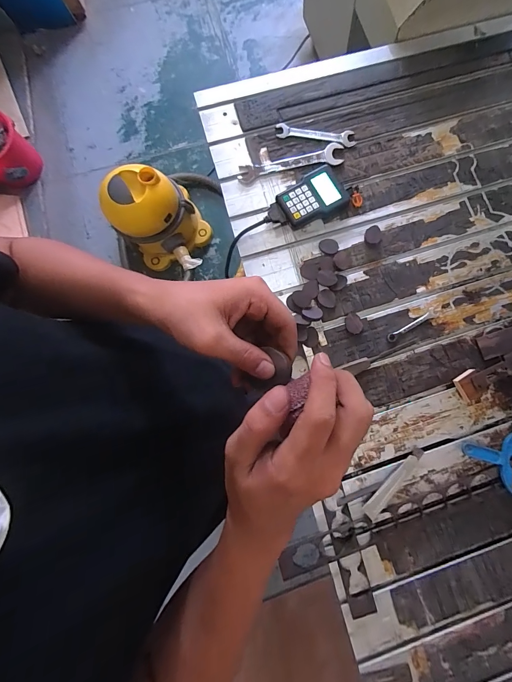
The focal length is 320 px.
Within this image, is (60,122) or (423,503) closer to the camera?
(423,503)

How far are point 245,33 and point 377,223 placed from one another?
1693 millimetres

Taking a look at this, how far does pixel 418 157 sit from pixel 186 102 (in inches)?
56.07

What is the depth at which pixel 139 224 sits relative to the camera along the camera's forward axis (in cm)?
120.9

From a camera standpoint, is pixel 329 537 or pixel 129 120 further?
pixel 129 120

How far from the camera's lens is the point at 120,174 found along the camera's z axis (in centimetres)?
115.0

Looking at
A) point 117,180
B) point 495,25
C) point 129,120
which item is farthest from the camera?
point 129,120

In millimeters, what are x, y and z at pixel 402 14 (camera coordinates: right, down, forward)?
(365, -817, 611)

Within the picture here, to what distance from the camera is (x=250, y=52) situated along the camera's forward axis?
59.41 inches

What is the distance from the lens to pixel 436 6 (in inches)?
23.02

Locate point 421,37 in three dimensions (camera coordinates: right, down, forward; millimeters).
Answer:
(435, -807, 651)

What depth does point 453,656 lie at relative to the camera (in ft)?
2.131

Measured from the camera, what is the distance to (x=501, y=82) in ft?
2.062

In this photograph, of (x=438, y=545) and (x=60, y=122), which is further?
(x=60, y=122)

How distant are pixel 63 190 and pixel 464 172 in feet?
5.776

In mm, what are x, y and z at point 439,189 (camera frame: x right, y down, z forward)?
(445, -370, 650)

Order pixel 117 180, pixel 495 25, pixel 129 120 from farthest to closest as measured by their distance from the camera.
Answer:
pixel 129 120 > pixel 117 180 > pixel 495 25

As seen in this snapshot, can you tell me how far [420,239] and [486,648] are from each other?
0.801m

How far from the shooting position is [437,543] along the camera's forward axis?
647 millimetres

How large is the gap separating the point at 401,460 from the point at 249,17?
2.253 metres

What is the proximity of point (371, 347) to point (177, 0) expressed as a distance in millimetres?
2248

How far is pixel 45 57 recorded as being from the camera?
5.341 ft

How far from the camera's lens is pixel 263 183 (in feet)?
2.326
